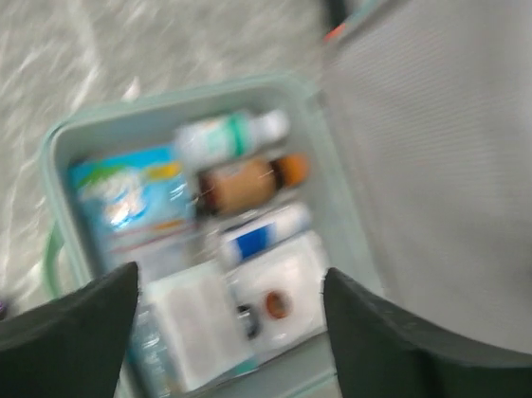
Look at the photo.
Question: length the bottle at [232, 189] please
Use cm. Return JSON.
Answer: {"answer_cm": 11.0}

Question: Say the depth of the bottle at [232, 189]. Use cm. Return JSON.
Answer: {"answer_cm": 32.6}

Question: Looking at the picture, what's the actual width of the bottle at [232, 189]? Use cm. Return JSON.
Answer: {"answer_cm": 4.2}

